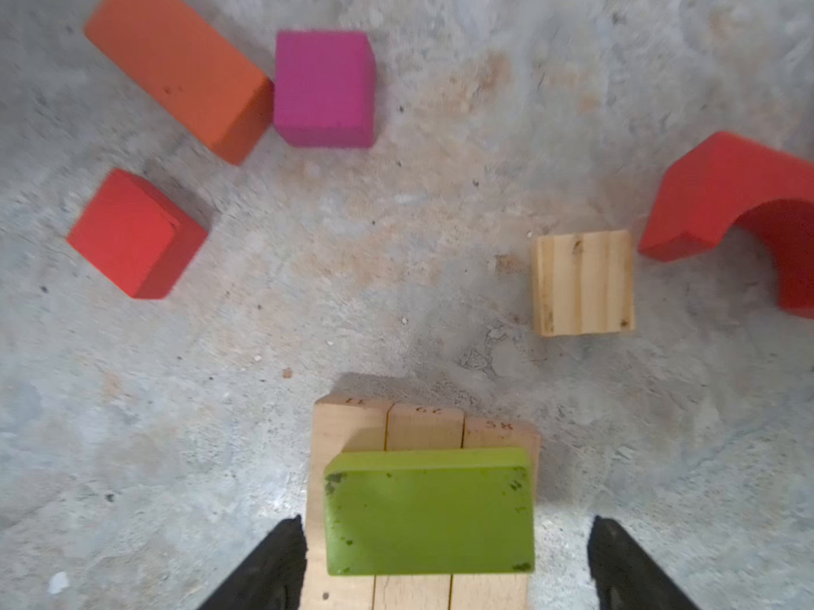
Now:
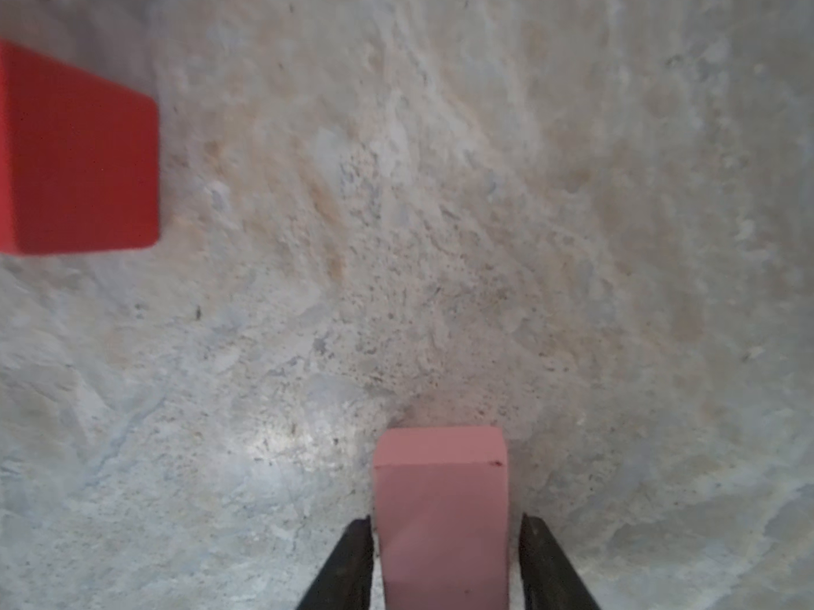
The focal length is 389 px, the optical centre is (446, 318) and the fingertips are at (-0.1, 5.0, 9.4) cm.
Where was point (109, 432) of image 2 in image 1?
[714, 440]
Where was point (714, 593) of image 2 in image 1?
out of view
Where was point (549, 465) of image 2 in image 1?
out of view
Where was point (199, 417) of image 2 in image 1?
[788, 442]
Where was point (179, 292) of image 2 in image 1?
[804, 351]
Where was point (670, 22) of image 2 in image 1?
out of view
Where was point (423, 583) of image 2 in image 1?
out of view
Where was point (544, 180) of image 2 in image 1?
out of view
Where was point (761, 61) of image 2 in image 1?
out of view
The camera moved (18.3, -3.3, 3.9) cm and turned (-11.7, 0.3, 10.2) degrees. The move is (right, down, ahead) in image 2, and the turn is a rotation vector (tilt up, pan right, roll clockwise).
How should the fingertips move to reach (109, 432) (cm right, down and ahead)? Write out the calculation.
Match in image 1: (714, 440)
Lens distortion: small
With the camera's turn undone = (714, 440) rotated by (11.7, -0.3, -10.2) degrees = (713, 310)
Disparity in x = 713 - 109 = 604 px
Pixels from centre = 713 - 446 = 267 px
Depth = (focal length × move right - pixels from centre × move ahead) / disparity = (389 × 18.3 - 267 × 3.9) / 604 = (7118.7 - 1041.3) / 604 = 6077.4 / 604 = 10.1 cm
Right of the camera ≈ -8.7 cm
Down from the camera ≈ 2.7 cm
Offset = (right, down, depth) - fingertips = (-8.7, 2.7, 10.1) - (-0.1, 5.0, 9.4) = (-8.6, -2.3, 0.7) cm
Would closing now pinch that exact spot? no
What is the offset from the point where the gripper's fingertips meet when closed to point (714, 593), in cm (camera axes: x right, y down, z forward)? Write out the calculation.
Match in image 1: out of view, so can't triangulate
Estimated depth ≈ 10.5 cm
Right of the camera ≈ 7.3 cm
Down from the camera ≈ 6.9 cm
Offset = (right, down, depth) - fingertips = (7.3, 6.9, 10.5) - (-0.1, 5.0, 9.4) = (7.4, 1.9, 1.1) cm
Would closing now pinch that exact spot? no
